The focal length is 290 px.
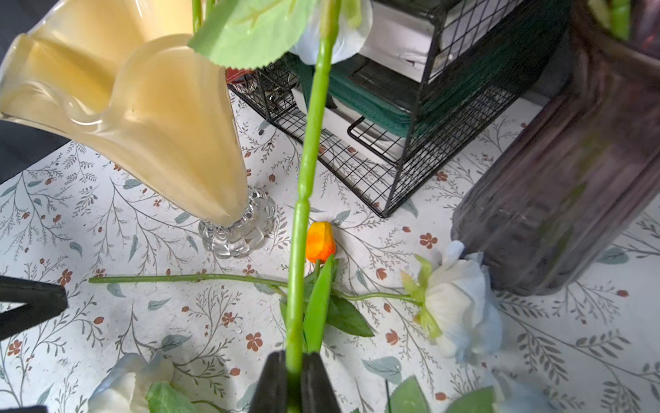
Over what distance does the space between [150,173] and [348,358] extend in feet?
0.715

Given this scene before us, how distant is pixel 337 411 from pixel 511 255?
221 millimetres

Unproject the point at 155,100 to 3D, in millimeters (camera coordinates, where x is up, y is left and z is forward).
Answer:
(51, 91, 141)

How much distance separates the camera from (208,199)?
24.0cm

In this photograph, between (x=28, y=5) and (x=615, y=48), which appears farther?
(x=28, y=5)

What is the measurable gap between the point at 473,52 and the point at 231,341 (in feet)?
1.019

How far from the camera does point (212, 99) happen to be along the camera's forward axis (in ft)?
0.561

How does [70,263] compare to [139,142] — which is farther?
[70,263]

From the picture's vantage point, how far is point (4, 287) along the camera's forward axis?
125 mm

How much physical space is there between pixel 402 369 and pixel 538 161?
183 mm

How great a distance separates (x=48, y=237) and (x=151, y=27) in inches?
13.10

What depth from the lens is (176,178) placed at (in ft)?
0.657

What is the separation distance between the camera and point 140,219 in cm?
35.6

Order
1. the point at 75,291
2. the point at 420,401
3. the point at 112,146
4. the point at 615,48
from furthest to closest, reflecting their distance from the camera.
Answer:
the point at 75,291
the point at 420,401
the point at 112,146
the point at 615,48

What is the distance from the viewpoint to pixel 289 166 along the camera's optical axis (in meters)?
0.382

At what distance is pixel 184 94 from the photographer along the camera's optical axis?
0.152 metres

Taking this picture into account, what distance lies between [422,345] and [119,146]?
273mm

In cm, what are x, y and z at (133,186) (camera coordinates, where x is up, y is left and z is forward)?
(2.7, 28.0, 38.4)

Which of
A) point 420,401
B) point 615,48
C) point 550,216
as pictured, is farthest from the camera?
point 420,401

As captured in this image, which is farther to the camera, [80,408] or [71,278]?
[71,278]

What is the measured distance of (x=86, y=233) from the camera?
0.351 m

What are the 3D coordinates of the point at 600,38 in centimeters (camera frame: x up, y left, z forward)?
(6.4, -11.0, 13.3)

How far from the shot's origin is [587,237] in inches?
7.74
